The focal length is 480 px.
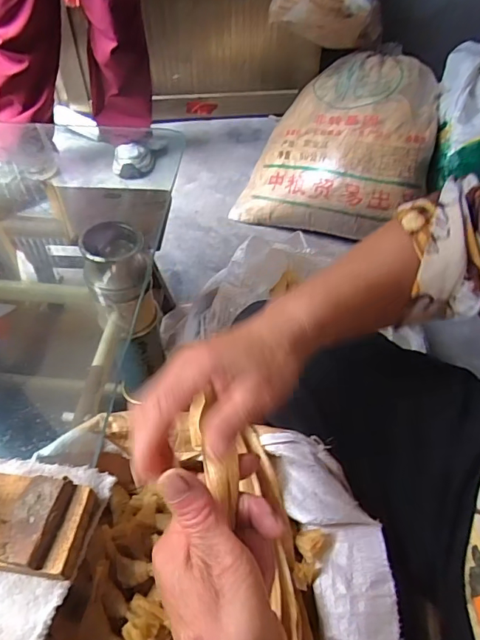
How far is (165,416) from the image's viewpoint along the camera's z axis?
28.3cm

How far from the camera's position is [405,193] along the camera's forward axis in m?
1.132

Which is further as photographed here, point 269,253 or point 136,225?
point 269,253

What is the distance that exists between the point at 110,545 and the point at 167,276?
0.838m

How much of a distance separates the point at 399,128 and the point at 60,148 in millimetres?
941

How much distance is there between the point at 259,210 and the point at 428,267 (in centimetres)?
92.7

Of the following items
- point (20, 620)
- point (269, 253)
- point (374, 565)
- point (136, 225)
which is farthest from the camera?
point (269, 253)

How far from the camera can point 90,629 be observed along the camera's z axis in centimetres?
34.9

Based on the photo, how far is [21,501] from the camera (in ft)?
1.062

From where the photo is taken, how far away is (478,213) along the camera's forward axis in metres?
0.456

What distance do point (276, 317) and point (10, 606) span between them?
10.10 inches

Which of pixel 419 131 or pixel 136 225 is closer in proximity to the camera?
pixel 136 225

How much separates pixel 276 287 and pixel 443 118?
0.750 metres

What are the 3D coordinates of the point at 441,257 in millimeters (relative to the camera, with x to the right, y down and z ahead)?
(154, -48, 365)

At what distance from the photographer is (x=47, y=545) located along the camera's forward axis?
31.5cm

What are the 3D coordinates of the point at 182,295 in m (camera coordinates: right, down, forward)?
(-0.139, -0.059, 1.146)

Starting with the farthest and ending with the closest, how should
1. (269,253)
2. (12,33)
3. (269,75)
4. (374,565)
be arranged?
(269,75) > (12,33) > (269,253) > (374,565)

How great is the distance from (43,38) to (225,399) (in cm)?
125.7

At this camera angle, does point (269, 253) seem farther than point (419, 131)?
No

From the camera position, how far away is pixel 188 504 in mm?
251

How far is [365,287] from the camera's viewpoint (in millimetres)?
349

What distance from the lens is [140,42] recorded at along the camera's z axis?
1.270m

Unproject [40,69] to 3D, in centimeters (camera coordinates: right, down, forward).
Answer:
(-51.3, -64.5, 123.4)
